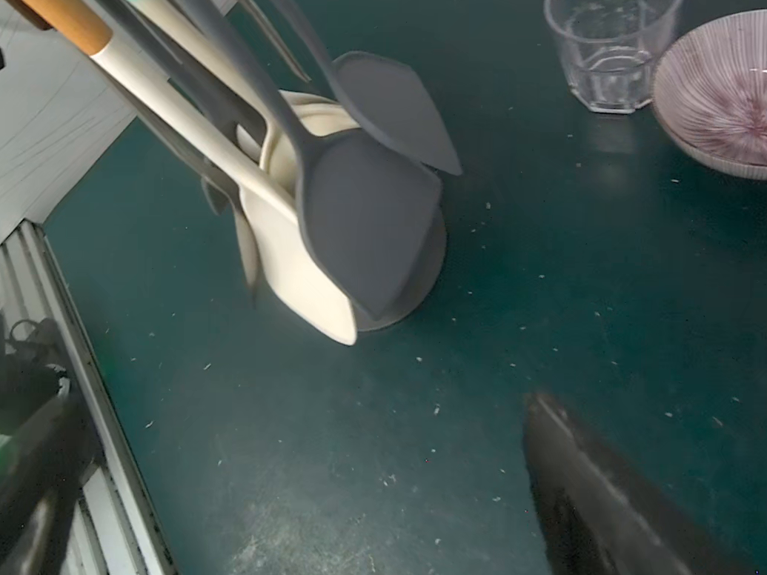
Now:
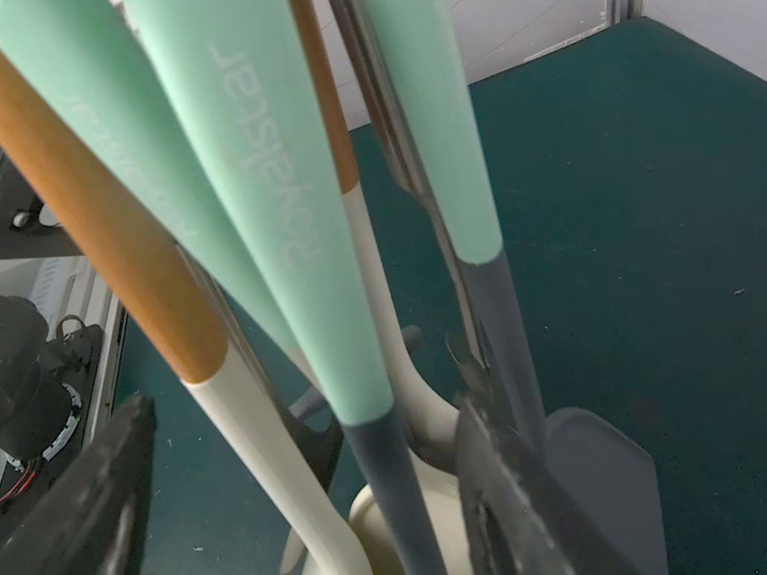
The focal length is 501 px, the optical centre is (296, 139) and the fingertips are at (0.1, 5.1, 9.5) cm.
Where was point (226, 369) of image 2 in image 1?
[114, 42]
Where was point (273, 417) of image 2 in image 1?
[162, 73]
